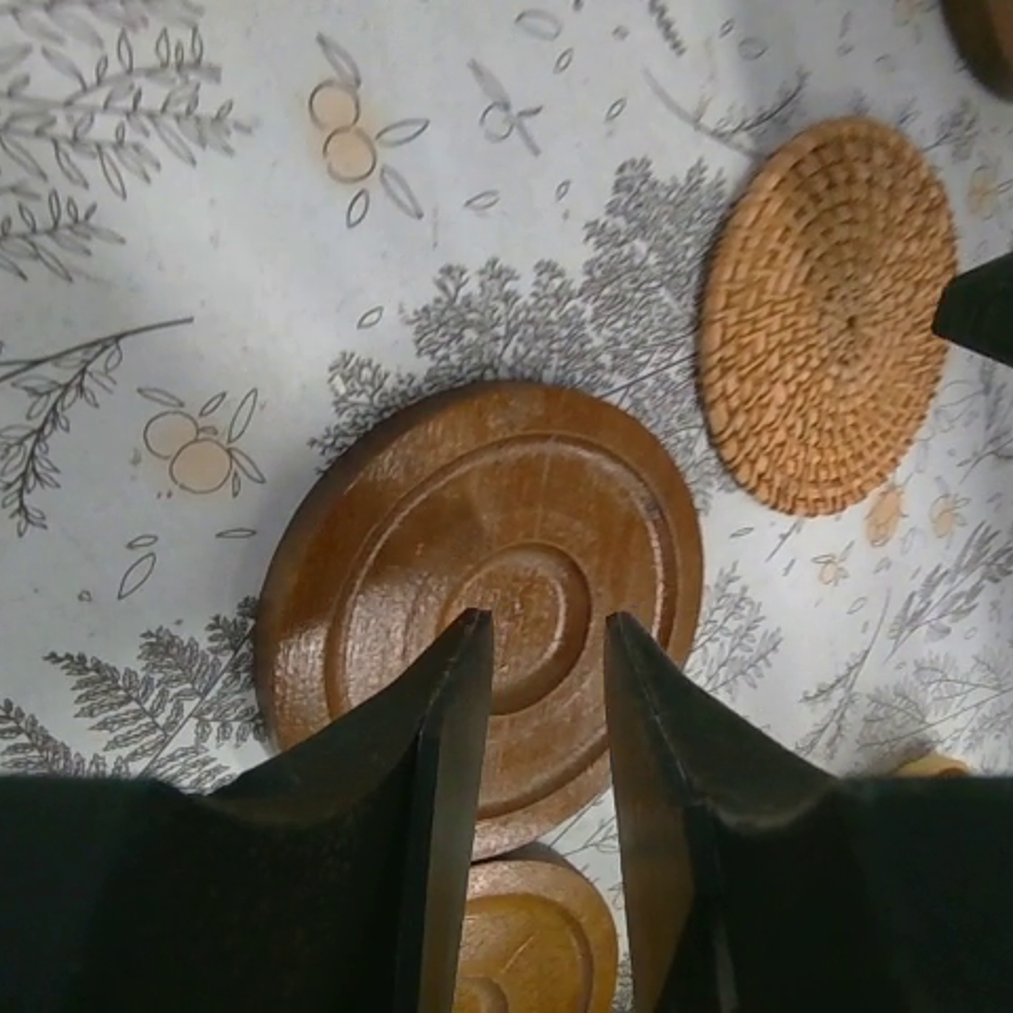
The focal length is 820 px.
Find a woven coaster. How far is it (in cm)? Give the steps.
Pixel: (834, 264)
Edges: (802, 514), (850, 118)
Size in the image = sqrt((850 - 802)^2 + (514 - 118)^2) = 399 px
Actual size: about 10.5 cm
Depth = focal length * actual size / size in the image = 820 * 10.5 / 399 = 21.6 cm
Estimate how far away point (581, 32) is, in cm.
16.4
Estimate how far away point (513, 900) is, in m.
0.201
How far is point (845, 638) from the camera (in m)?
0.275
